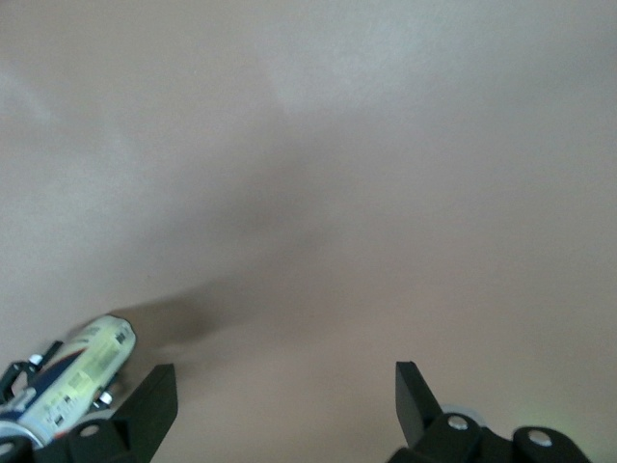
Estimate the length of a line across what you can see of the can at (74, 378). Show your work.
Real span ≈ 20.2 cm
Edges: (19, 434), (129, 325)
Span in pixels = √((129 - 19)² + (434 - 325)²) = 155 px
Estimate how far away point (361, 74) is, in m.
0.44
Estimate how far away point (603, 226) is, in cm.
49.8
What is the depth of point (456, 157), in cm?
47.4
